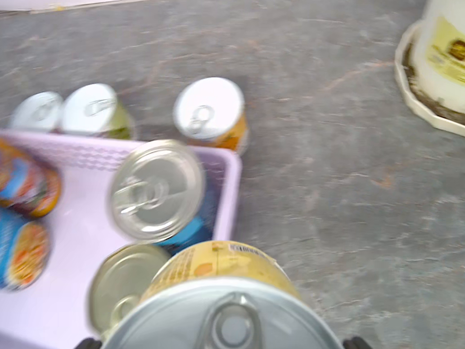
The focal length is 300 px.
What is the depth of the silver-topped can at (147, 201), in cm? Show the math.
Actual size ~ 8.3 cm
Edge pixels: (111, 215), (207, 180)
Size in pixels = sqrt((207 - 111)**2 + (215 - 180)**2) = 102 px
Depth = focal length * actual size / size in pixels = 300 * 8.3 / 102 = 24.4 cm
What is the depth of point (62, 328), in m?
0.34
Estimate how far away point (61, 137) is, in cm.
33.7
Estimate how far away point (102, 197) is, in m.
0.39
